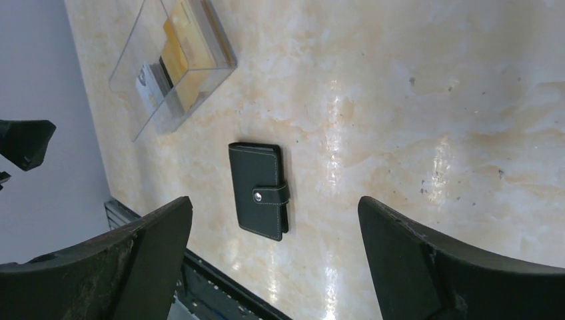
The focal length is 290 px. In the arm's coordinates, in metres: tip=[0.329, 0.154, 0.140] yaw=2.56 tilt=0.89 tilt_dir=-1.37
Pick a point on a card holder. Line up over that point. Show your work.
Card holder: pixel (262, 193)
Going straight down, the gripper lands at: (375, 155)
Offset right in the image: about -0.117 m
Offset up in the image: about -0.062 m
Image right, in the arm's axes = (cos(yaw), sin(yaw)) = (cos(2.56), sin(2.56)) = (-0.836, 0.549)
Image up, in the arm's axes = (-sin(yaw), cos(yaw)) = (-0.549, -0.836)
Move = offset right * image right + offset up * image up = -0.117 * (-0.836, 0.549) + (-0.062) * (-0.549, -0.836) = (0.132, -0.012) m
New position = tip + move = (0.329, 0.154) + (0.132, -0.012) = (0.461, 0.142) m
Distance to move = sqrt(0.132^2 + (-0.012)^2) = 0.133 m
Lined up before the move (within 0.02 m)? 0.133 >= 0.02, so no
